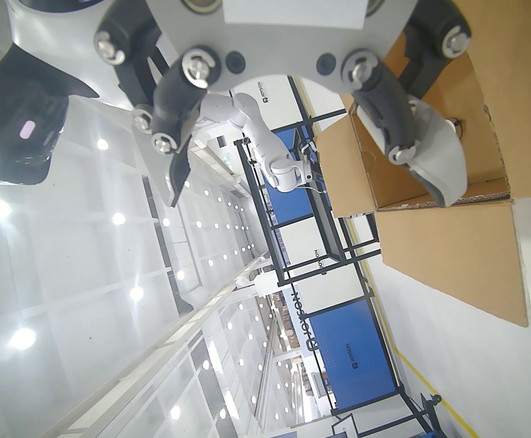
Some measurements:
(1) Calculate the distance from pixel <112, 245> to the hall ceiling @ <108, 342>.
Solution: around 195 cm
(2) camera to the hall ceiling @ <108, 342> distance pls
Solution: around 430 cm
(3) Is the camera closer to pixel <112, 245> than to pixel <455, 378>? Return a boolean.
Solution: false
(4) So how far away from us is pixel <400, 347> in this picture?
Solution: around 254 cm
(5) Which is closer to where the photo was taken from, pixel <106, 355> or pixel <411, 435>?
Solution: pixel <411, 435>
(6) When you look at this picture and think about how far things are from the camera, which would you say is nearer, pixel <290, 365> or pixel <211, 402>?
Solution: pixel <211, 402>
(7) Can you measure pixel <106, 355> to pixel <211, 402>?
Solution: around 254 cm
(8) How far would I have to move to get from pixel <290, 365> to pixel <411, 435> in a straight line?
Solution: around 417 cm
